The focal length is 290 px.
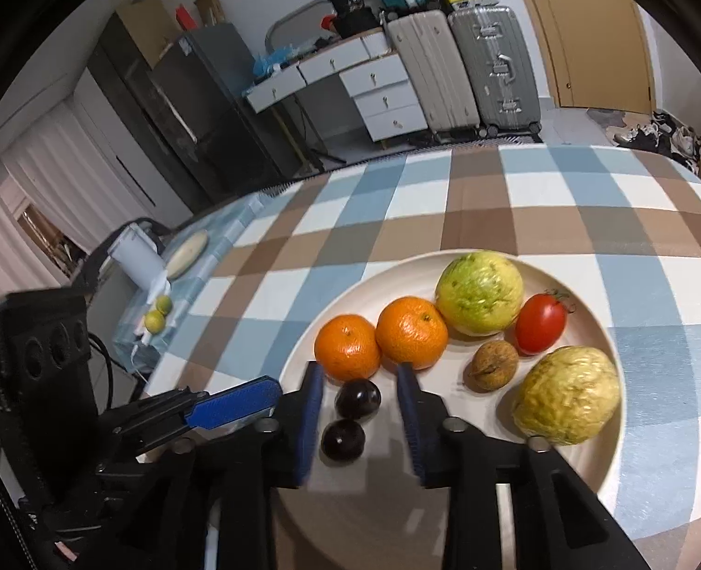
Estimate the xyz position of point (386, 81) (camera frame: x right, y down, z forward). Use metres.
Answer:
(0.187, -1.131, 1.273)

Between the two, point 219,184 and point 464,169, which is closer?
point 464,169

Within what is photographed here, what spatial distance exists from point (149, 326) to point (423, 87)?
161.4 cm

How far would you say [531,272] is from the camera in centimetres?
15.1

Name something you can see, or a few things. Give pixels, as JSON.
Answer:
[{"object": "white plate", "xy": [597, 454]}]

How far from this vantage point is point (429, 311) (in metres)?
0.154

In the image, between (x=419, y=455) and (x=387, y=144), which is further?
(x=387, y=144)

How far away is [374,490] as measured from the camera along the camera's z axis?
0.127 m

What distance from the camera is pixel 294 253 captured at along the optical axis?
0.331 meters

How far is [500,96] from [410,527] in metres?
1.681

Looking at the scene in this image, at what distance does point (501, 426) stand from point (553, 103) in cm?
230.3

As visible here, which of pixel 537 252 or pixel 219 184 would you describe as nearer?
pixel 537 252

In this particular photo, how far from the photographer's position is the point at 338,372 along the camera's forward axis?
0.544 feet

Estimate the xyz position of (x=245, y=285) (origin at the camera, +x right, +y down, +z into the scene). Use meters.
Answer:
(-0.129, -0.001, 0.334)

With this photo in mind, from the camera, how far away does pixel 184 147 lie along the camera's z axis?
2.018 metres

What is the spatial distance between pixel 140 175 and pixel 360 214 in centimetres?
335.0

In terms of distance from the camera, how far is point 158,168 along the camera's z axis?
7.477 feet

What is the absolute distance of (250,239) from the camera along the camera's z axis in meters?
0.420
